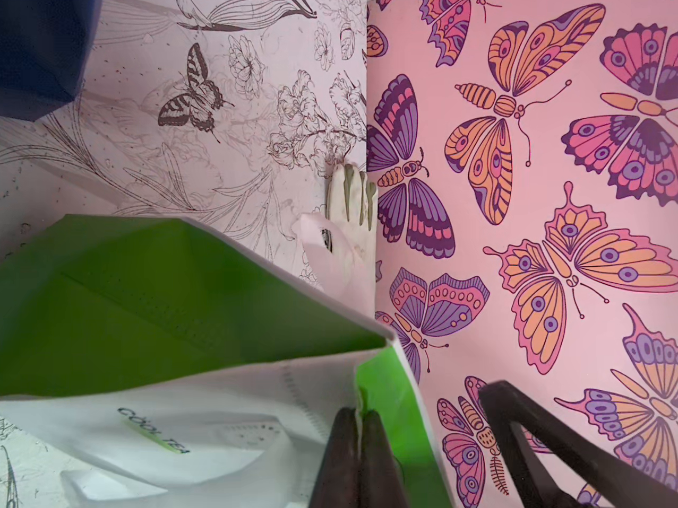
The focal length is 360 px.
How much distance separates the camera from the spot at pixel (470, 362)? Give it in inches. Somewhere near 23.7 inches.
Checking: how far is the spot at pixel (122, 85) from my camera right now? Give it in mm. Roughly 292 millimetres.
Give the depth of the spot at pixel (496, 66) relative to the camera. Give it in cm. About 54.7 centimetres from the camera.
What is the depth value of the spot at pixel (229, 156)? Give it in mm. It's roughly 383 millimetres from the lens.
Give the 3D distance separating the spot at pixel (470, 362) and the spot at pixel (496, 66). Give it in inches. I get 18.1 inches.
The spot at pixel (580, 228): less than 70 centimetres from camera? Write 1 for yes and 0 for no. 1
